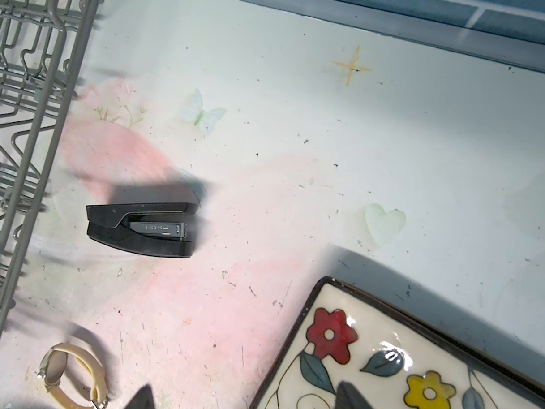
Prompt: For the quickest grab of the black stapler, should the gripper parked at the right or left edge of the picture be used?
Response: Left

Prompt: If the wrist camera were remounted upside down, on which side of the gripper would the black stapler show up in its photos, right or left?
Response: Right

